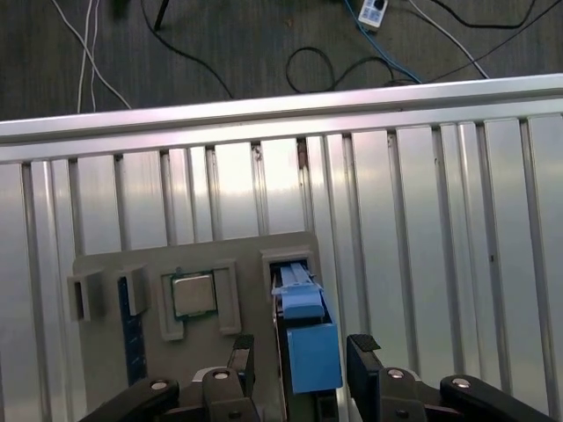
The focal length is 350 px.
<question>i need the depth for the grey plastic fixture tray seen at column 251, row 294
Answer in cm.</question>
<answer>29 cm</answer>
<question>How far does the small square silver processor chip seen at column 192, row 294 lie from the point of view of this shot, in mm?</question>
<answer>282 mm</answer>
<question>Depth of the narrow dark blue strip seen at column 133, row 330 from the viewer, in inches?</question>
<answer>11 in</answer>
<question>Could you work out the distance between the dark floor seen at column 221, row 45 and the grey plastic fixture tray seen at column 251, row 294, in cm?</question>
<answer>108 cm</answer>
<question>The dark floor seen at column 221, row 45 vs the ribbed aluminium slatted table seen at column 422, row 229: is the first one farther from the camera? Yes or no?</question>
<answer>Yes</answer>
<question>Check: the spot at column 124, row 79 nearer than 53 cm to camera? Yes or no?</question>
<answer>No</answer>
